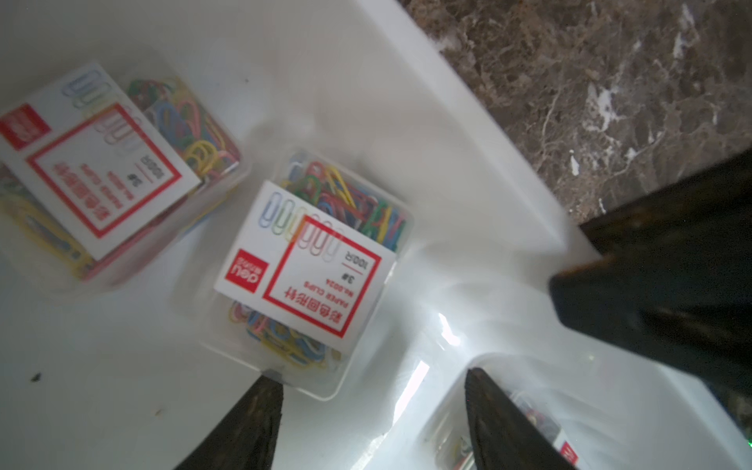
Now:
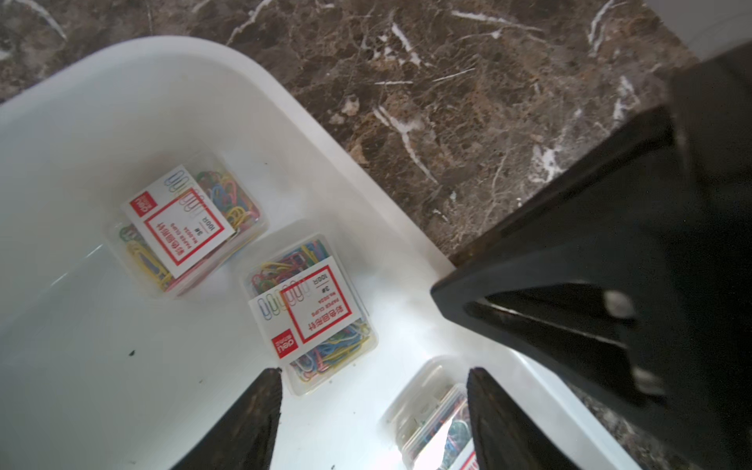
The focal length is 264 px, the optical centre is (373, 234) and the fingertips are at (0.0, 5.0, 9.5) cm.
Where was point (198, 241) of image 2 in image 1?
[135, 196]
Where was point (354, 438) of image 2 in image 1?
[382, 466]
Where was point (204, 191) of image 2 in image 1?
[141, 111]
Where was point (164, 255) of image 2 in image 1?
[72, 220]
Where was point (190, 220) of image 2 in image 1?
[119, 159]
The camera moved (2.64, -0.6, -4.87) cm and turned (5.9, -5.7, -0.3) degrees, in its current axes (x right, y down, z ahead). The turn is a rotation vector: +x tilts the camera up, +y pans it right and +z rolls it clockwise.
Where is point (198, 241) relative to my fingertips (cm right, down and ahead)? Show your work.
In image 1: (135, 196)
Lens distortion: small
Corrected for the turn = (135, 196) rotated by (-5.9, 5.7, 0.3) degrees = (181, 224)
Shift in x = 181 - 198 = -17 px
Pixels from centre = 181 - 373 = -192 px
Depth = (focal length * move right - pixels from centre * move ahead) / shift = (264 * 2.64 - (-192) * (-4.87)) / (-17) = (696.96 - 935.04) / (-17) = -238.08 / (-17) = 14.0 cm
Right of the camera = (x - centre x) * depth / focal length = (198 - 373) * 14.0 / 264 = -9.3 cm
Down from the camera = (y - centre y) * depth / focal length = (241 - 234) * 14.0 / 264 = 0.4 cm
Offset = (right, down, depth) - fingertips = (-9.3, 0.4, 14.0) - (0.0, 5.0, 9.5) = (-9.3, -4.6, 4.5) cm
Between the fingers? no
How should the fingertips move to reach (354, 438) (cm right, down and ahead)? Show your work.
In image 1: (382, 466)
Lens distortion: small
Corrected for the turn = (382, 466) rotated by (-5.9, 5.7, 0.3) degrees = (409, 522)
Shift in y = 522 - 438 = 84 px
Pixels from centre = 522 - 234 = 288 px
Depth = (focal length * move down - pixels from centre * move ahead) / shift = (264 * (-0.6) - 288 * (-4.87)) / 84 = (-158.4 - (-1402.56)) / 84 = 1244.16 / 84 = 14.8 cm
Right of the camera ≈ -1.1 cm
Down from the camera ≈ 10.7 cm
Offset = (right, down, depth) - fingertips = (-1.1, 10.7, 14.8) - (0.0, 5.0, 9.5) = (-1.1, 5.7, 5.3) cm
Between the fingers? no
